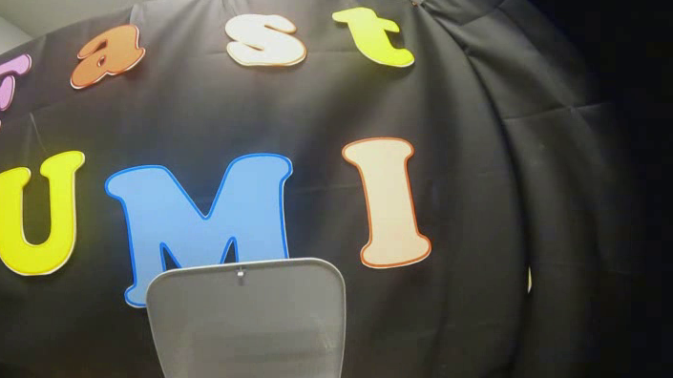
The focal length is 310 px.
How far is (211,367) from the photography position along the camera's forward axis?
0.228 metres

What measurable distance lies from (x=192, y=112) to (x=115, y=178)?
0.204m

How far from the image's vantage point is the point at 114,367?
1.193ft

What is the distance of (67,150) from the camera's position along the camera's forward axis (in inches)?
17.04

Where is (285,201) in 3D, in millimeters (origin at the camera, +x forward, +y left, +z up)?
(535, 89, -26)

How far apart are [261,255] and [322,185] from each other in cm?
18.1

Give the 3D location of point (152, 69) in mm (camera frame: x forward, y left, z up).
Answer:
(527, 353, 319)

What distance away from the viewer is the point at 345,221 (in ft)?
1.843

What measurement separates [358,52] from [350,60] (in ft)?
0.154

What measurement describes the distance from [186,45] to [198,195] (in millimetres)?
407

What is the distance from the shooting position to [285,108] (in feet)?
1.908

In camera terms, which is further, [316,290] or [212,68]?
[212,68]

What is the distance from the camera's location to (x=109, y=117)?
1.560 feet

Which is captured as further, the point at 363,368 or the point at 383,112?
the point at 383,112

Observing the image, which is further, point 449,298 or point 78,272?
point 449,298

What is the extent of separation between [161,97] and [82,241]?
1.165 feet

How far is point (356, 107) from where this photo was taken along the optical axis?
2.063 feet

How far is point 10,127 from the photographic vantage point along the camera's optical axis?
0.394 meters

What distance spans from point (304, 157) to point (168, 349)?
433 mm

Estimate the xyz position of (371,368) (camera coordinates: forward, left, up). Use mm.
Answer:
(526, -100, -399)

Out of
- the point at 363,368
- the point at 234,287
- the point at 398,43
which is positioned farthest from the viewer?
the point at 398,43

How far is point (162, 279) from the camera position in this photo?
22.0cm

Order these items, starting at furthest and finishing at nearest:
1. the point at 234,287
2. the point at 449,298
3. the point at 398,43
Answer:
the point at 398,43
the point at 449,298
the point at 234,287
